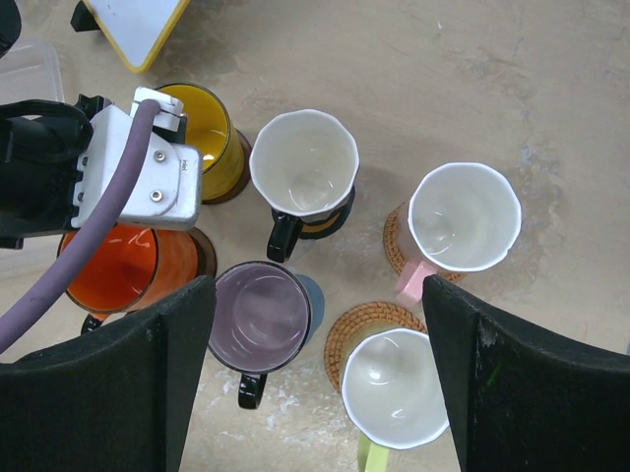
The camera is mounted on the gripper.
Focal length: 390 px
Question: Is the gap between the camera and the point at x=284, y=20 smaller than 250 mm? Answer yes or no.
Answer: no

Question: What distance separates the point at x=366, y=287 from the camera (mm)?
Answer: 397

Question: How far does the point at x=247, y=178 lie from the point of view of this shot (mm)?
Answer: 408

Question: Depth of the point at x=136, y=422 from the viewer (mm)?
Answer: 86

